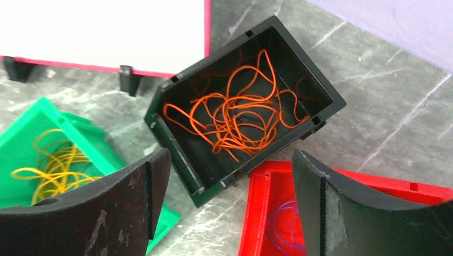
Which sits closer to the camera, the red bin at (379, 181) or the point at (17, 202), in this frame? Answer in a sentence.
Of the red bin at (379, 181) and the point at (17, 202), the one in front from the camera's view is the red bin at (379, 181).
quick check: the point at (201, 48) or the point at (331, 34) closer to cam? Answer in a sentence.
Out of the point at (201, 48) and the point at (331, 34), closest to the camera is the point at (201, 48).
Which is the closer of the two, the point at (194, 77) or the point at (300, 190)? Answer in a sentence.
Between the point at (194, 77) and the point at (300, 190), the one that comes first in depth is the point at (300, 190).
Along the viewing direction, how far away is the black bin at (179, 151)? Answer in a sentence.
From the lens, the black bin at (179, 151) is about 28.3 cm away.
